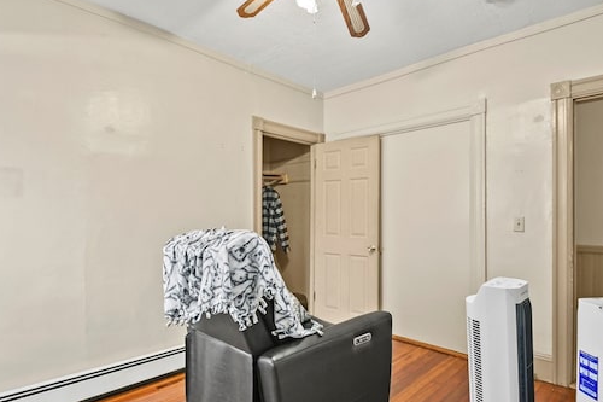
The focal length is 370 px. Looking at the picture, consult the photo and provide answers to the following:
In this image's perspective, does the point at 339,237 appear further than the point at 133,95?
Yes

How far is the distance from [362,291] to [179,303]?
2194 mm

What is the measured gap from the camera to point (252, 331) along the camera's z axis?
162 centimetres

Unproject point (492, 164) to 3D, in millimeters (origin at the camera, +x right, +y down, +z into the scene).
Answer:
(1486, -280, 2763)

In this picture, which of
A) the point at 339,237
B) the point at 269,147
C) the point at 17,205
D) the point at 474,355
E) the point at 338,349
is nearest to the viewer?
the point at 474,355

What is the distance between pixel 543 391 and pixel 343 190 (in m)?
2.32

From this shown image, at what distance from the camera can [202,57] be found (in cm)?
309

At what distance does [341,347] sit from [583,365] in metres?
0.97

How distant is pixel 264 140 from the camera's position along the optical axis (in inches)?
188

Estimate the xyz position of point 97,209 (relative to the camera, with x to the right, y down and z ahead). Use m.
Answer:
(-1.32, 0.06, 2.54)

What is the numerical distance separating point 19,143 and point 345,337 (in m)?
2.13

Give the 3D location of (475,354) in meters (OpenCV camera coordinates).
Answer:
(0.72, 0.63, 1.47)

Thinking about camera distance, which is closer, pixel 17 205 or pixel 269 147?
pixel 17 205

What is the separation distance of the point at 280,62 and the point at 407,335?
8.93ft

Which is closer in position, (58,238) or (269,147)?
(58,238)

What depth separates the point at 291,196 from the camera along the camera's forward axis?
4.65 m

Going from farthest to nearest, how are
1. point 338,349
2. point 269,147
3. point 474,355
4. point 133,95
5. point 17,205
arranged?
point 269,147 → point 133,95 → point 17,205 → point 338,349 → point 474,355

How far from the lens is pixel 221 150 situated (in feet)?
10.5

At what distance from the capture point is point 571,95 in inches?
92.8

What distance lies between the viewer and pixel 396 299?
3.44 meters

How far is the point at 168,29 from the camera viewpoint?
285cm

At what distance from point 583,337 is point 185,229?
2.56 m

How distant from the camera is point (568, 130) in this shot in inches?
92.7
